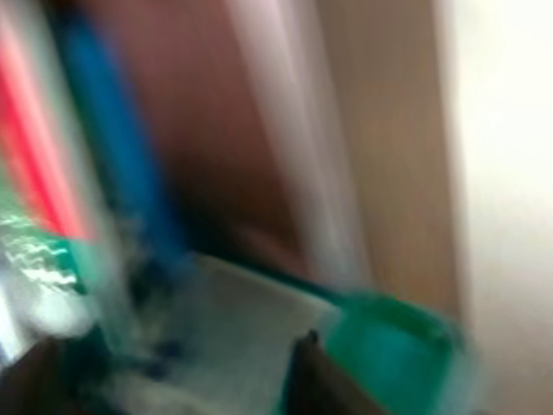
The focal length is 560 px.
lens-to-spot at pixel (502, 260) distance ... 0.632 meters.
lens-to-spot at pixel (292, 130) distance ... 0.151 meters.
lens-to-spot at pixel (306, 298) distance ... 0.178 meters.
lens-to-spot at pixel (188, 227) distance ... 0.212 meters.
lens-to-spot at pixel (449, 361) distance ... 0.155 meters.
lens-to-spot at pixel (364, 209) distance ... 0.420 meters.
viewer distance to the spot at pixel (210, 180) ... 0.195 meters.
true distance the spot at pixel (502, 260) to the spot at pixel (306, 298) ... 0.507 meters.
